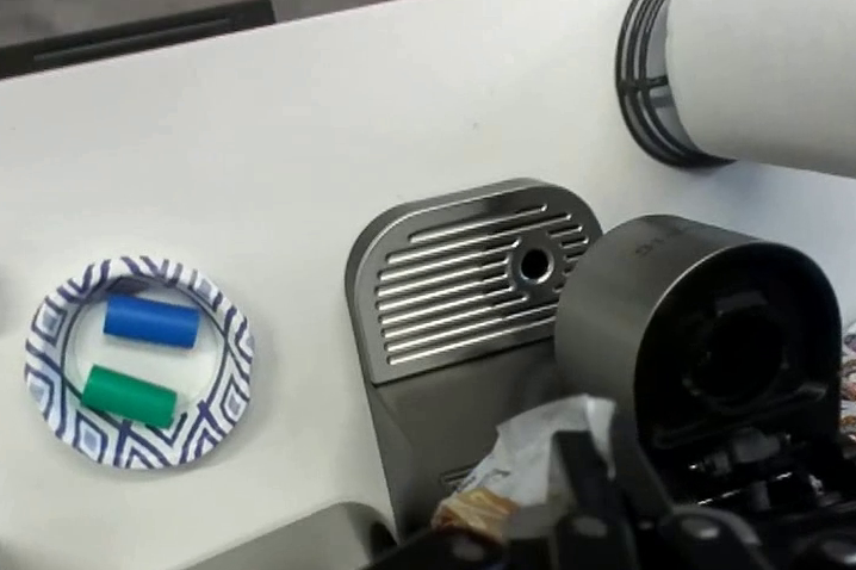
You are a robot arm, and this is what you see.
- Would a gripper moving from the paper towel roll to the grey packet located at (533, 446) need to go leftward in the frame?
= yes
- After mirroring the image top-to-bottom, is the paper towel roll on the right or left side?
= right
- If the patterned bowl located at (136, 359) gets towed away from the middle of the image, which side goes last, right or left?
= right
